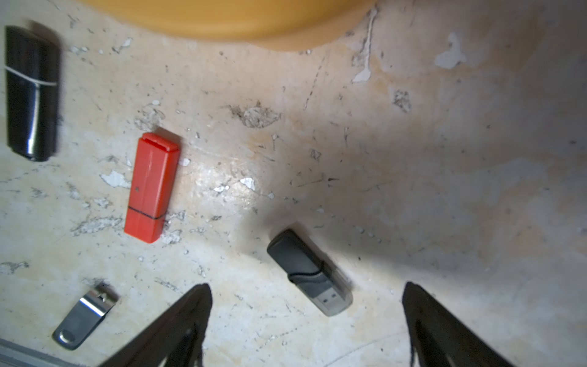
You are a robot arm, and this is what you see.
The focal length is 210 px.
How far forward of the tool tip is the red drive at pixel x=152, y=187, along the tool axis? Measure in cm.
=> About 3 centimeters along the axis.
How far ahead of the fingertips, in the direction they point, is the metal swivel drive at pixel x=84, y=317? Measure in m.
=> I'd say 0.02 meters.
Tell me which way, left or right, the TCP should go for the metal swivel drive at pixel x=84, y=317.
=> That's left.
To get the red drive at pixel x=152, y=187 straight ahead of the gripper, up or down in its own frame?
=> Move up.
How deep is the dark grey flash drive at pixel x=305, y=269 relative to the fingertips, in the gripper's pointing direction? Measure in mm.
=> Estimated 15 millimeters.
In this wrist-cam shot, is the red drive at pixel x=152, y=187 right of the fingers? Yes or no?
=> no
